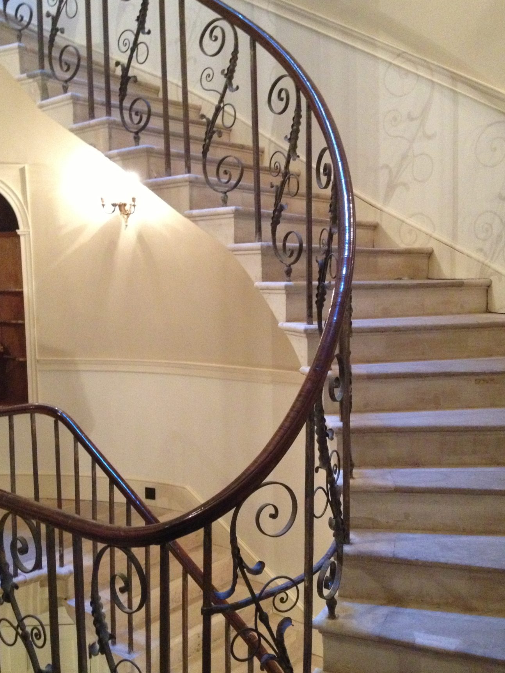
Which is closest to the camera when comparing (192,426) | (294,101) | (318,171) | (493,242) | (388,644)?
(388,644)

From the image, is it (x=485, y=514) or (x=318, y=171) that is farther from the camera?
(x=318, y=171)

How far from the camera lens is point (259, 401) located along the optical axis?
4546 millimetres

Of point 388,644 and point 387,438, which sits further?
point 387,438

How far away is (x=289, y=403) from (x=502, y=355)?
6.56 feet

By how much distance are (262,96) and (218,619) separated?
11.7 ft

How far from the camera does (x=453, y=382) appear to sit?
229 centimetres

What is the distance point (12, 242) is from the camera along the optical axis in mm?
5353

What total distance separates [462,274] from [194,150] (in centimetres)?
160

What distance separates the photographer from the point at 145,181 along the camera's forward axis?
112 inches

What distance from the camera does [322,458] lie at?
5.27ft

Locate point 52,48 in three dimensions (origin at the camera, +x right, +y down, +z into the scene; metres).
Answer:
(-1.04, -1.50, 3.21)

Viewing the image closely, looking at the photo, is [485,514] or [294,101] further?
[294,101]

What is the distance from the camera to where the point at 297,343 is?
2.34 m

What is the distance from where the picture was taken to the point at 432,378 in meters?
2.29

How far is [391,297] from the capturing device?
276 cm

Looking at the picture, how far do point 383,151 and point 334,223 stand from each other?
153 cm

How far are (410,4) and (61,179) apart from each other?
9.93 ft

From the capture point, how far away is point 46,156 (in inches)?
197

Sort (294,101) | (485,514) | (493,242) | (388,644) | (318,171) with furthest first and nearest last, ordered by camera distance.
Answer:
(294,101) → (493,242) → (318,171) → (485,514) → (388,644)

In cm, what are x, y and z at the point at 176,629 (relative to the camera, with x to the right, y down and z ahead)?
(-51, 198, 402)

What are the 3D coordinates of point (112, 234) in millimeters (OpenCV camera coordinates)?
(-1143, -835, 4979)

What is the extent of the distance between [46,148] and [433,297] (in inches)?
141
